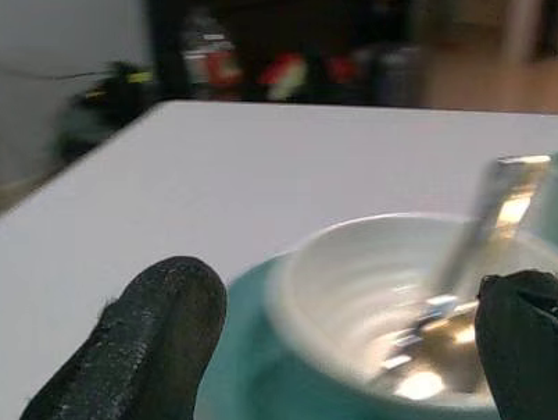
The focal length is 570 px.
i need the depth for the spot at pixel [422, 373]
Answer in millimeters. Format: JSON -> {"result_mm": 258}
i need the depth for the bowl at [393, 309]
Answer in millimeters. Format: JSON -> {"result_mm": 298}
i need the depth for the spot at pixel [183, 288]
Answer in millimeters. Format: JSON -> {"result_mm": 86}
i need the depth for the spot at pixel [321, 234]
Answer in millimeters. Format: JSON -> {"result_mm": 326}
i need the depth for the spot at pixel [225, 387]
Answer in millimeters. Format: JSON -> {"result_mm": 283}
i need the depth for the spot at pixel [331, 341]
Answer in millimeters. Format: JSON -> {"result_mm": 287}
